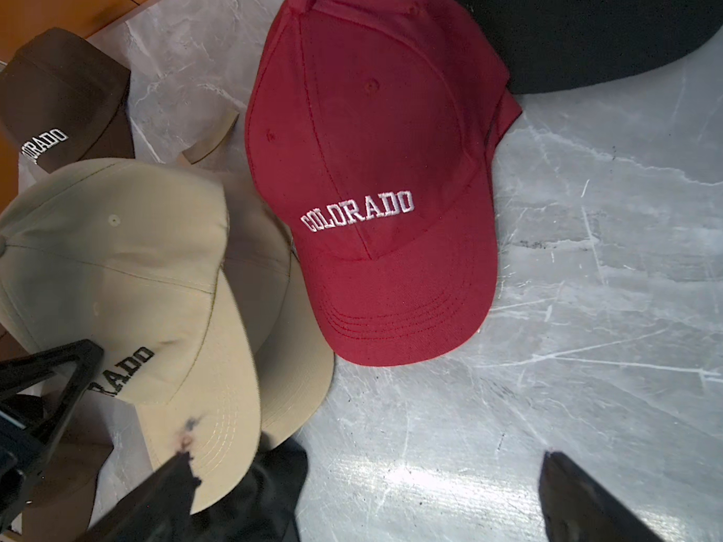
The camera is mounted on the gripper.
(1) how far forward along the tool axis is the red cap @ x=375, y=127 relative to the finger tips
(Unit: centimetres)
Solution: 15.3
